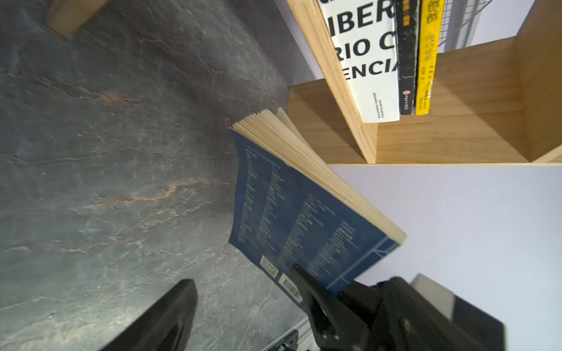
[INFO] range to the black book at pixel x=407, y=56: 6 in
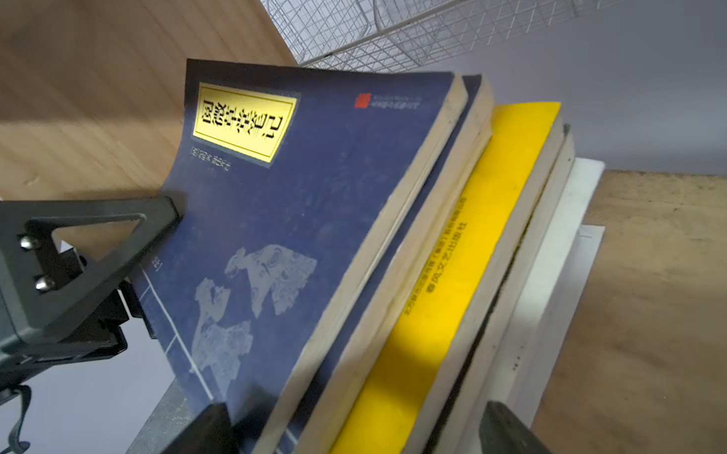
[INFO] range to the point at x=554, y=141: 5 in
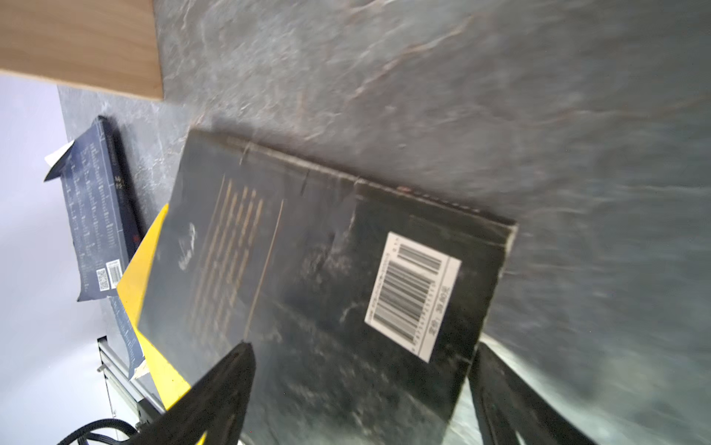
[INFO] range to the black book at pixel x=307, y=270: 5 in
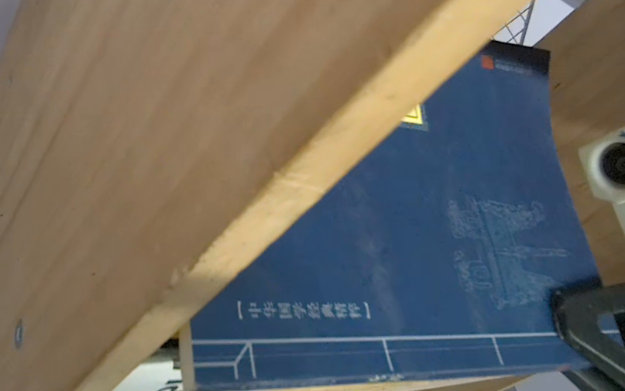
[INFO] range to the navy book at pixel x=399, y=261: 8 in
